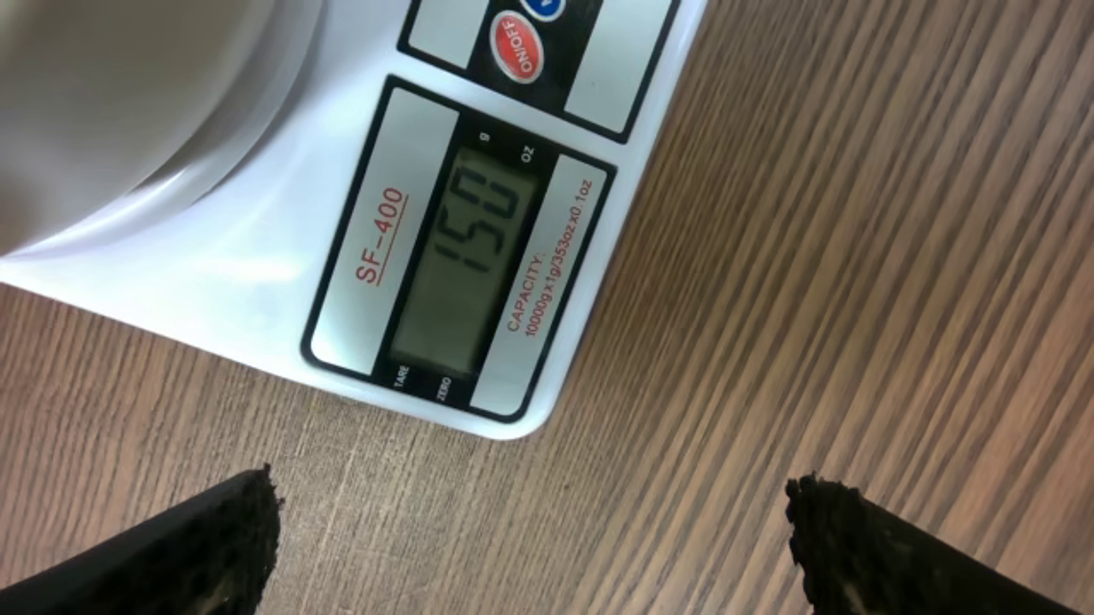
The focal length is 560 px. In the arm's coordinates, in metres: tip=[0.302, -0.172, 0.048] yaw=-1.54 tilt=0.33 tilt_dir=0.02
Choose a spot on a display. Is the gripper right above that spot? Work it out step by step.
Display: pixel (462, 279)
Going straight down, the gripper lands at: (544, 421)
Error right in the image: about -0.020 m
Error up in the image: about 0.036 m
Image right, in the arm's axes = (cos(yaw), sin(yaw)) = (cos(-1.54), sin(-1.54)) = (0.031, -1.000)
Image up, in the arm's axes = (-sin(yaw), cos(yaw)) = (1.000, 0.031)
Move = error right * image right + error up * image up = -0.020 * (0.031, -1.000) + 0.036 * (1.000, 0.031) = (0.035, 0.021) m
New position = tip + move = (0.302, -0.172) + (0.035, 0.021) = (0.337, -0.151) m
Distance to move = sqrt(0.035^2 + 0.021^2) = 0.041 m
Lined up (within 0.02 m)? 0.041 >= 0.02, so no
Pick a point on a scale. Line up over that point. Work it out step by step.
Scale: pixel (382, 265)
Going straight down, the gripper lands at: (544, 421)
Error right in the image: about -0.038 m
Error up in the image: about 0.038 m
Image right, in the arm's axes = (cos(yaw), sin(yaw)) = (cos(-1.54), sin(-1.54)) = (0.031, -1.000)
Image up, in the arm's axes = (-sin(yaw), cos(yaw)) = (1.000, 0.031)
Move = error right * image right + error up * image up = -0.038 * (0.031, -1.000) + 0.038 * (1.000, 0.031) = (0.037, 0.039) m
New position = tip + move = (0.302, -0.172) + (0.037, 0.039) = (0.339, -0.133) m
Distance to move = sqrt(0.037^2 + 0.039^2) = 0.054 m
Lined up before the move (within 0.02 m)? 0.054 >= 0.02, so no
